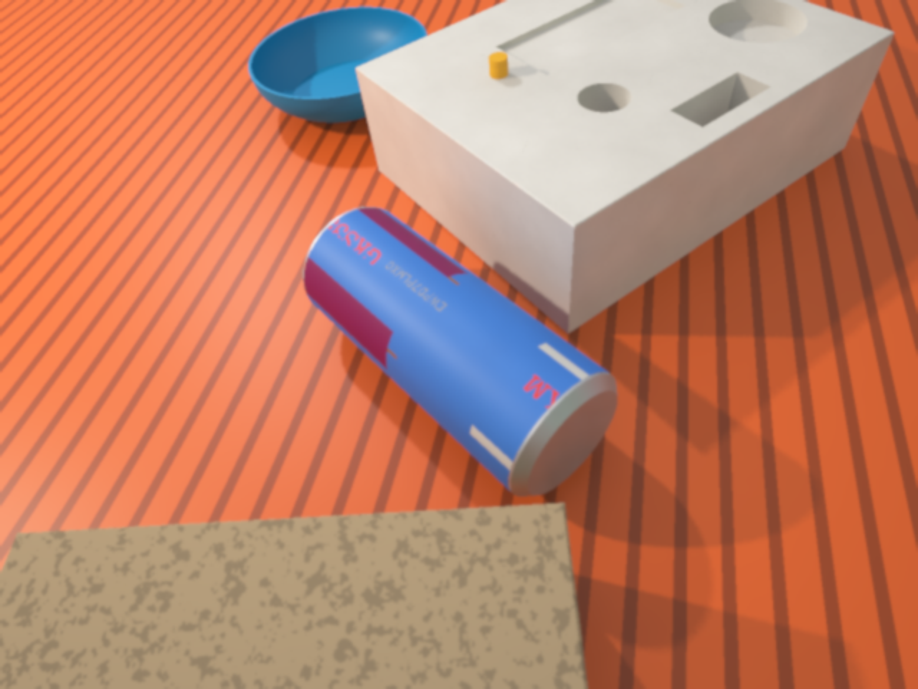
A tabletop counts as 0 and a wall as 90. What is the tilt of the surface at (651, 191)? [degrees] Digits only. 90
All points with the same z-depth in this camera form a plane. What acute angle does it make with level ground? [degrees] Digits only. 39
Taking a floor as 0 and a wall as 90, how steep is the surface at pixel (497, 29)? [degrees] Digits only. 0
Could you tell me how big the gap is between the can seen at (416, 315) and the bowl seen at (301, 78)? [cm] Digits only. 11.8
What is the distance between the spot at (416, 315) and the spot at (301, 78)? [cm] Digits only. 28.1
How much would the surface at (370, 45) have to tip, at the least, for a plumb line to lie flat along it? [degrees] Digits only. 48
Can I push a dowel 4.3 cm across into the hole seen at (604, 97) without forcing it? No.
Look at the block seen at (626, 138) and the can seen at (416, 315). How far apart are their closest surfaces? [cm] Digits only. 2.4
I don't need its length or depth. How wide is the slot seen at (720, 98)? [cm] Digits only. 1.8
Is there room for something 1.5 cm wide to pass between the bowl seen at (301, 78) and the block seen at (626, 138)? Yes.
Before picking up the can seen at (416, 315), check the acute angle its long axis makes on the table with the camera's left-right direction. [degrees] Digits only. 48
